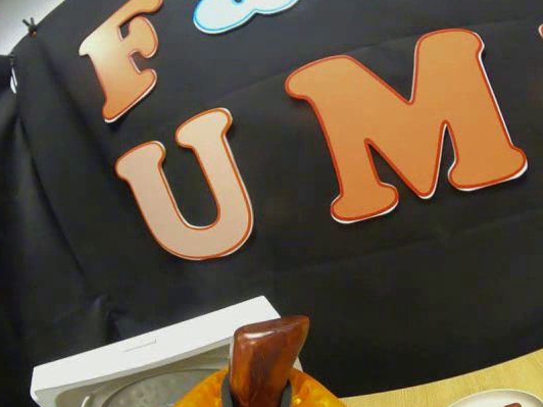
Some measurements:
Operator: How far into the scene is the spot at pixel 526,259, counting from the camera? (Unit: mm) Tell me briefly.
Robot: 471 millimeters from the camera.
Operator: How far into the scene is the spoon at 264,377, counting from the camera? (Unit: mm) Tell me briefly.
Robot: 98 millimeters from the camera.
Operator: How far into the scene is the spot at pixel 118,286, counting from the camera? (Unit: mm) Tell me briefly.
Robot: 774 millimeters from the camera.
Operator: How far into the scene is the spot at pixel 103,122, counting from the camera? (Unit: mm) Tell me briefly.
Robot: 702 millimeters from the camera.
